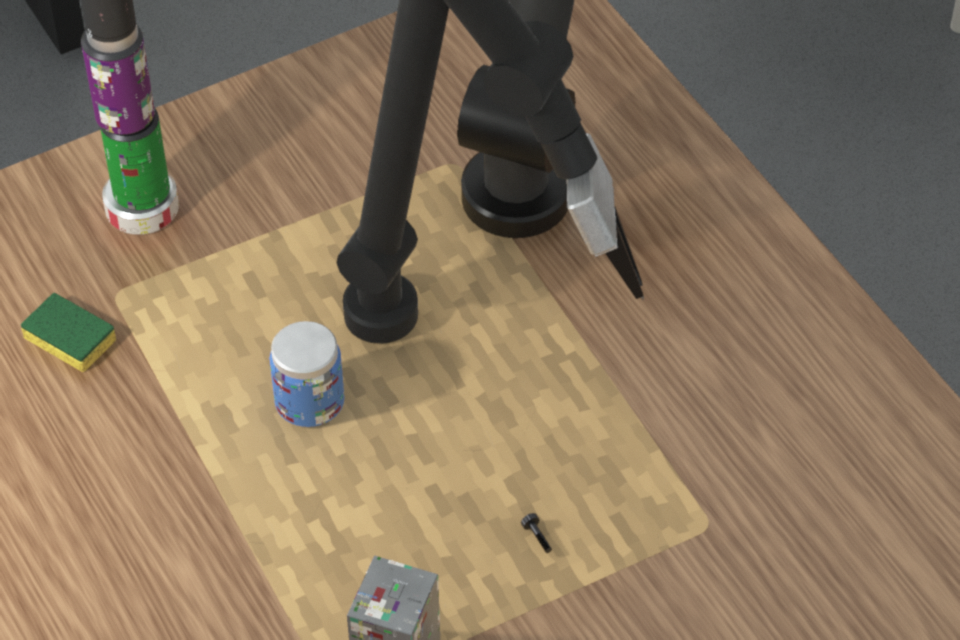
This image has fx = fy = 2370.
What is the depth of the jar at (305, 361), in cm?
257.3
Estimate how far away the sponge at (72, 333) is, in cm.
275.5
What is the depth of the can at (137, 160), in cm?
265.6
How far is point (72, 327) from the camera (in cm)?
261.5
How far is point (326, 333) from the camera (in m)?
2.51
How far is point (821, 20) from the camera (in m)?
3.87
